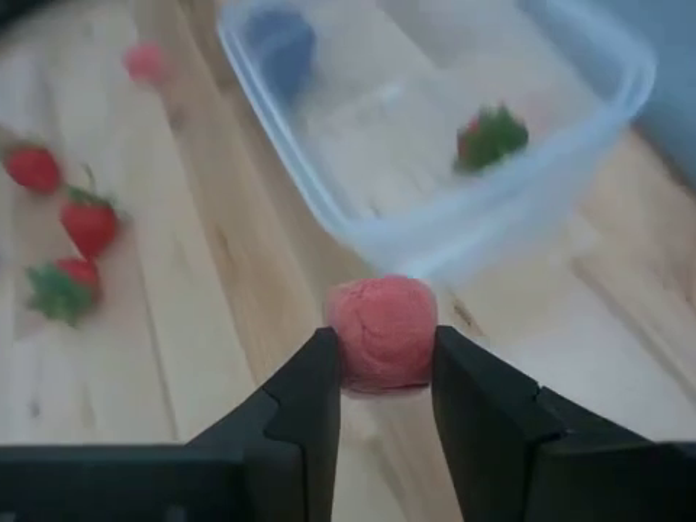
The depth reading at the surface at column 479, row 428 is 75 mm.
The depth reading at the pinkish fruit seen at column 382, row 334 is 102 mm.
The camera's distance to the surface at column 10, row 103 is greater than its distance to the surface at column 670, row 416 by 243 mm.
